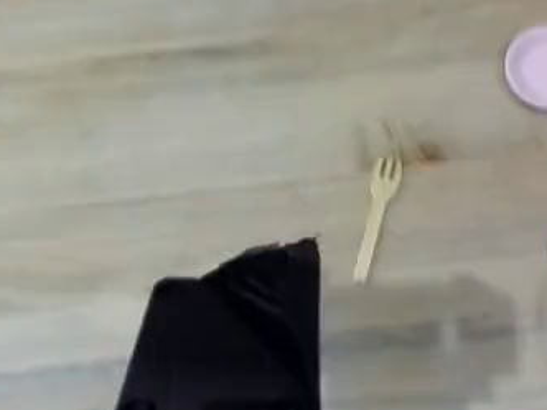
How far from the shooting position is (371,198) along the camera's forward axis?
1.692 feet

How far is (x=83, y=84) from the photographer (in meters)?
0.562

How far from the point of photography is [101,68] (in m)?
0.564

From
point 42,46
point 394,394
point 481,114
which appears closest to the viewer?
point 394,394

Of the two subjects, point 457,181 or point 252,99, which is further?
point 252,99

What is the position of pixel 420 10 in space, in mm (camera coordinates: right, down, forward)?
(137, -180, 547)

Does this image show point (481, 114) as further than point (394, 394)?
Yes

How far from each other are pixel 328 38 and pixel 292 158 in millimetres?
119

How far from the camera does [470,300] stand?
491 mm

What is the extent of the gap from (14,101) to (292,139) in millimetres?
256

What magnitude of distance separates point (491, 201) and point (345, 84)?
0.545ft

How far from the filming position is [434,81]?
531mm

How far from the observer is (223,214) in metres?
0.526

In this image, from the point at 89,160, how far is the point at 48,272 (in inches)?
4.06

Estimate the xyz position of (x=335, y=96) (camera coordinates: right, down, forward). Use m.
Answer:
(0.056, -0.098, 0.537)

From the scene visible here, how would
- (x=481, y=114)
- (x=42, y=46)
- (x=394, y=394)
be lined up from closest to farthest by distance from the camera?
1. (x=394, y=394)
2. (x=481, y=114)
3. (x=42, y=46)

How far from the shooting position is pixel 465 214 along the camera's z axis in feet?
1.658

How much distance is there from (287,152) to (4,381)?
305mm

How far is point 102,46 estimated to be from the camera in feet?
1.865

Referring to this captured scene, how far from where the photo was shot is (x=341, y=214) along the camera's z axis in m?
0.516

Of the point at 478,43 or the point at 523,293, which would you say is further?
the point at 478,43

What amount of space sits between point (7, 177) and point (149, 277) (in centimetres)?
15.8

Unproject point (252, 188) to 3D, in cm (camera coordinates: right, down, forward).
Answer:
(-1.7, -1.4, 52.8)
